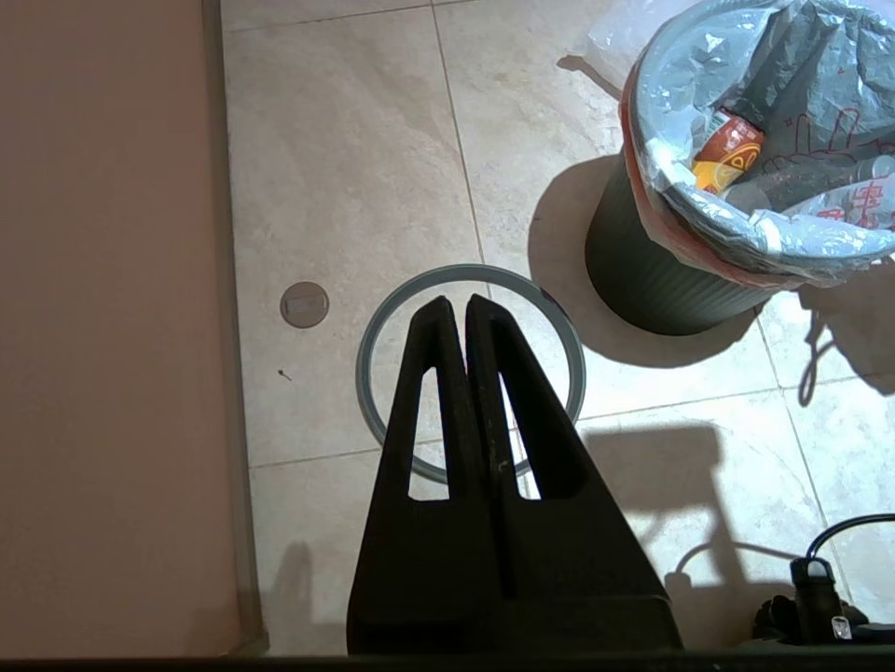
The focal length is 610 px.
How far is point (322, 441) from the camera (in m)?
0.676
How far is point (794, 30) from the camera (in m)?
0.515
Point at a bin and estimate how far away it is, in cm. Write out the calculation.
Pixel: (635, 270)
Endpoints: (594, 214), (718, 326)
Apparent size = sqrt((718 - 594)^2 + (326 - 214)^2) = 167 px
Physical size ≈ 17.8 cm
Depth = focal length * physical size / apparent size = 610 * 17.8 / 167 = 65.0 cm
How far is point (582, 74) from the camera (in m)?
0.823
